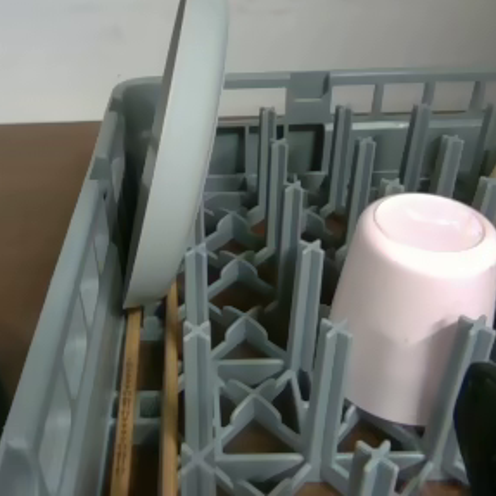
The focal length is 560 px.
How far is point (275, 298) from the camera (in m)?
0.34
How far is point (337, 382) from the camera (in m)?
0.23
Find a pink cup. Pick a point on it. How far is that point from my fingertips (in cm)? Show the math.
Where the fingertips would meet: pixel (174, 388), depth ~ 9.5 cm
Pink cup: pixel (420, 270), depth ~ 21.6 cm
Forward = object depth - fingertip depth = 21.6 - 9.5 = 12.1 cm
Right of the fingertips ~ 9.5 cm
Down from the fingertips ~ -0.1 cm
Straight-line distance = sqrt(forward**2 + right**2 + down**2) = sqrt(12.1**2 + 9.5**2 + (-0.1)**2) = 15.4 cm
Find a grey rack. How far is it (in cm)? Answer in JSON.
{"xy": [310, 159], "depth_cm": 46.6}
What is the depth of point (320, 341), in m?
0.22
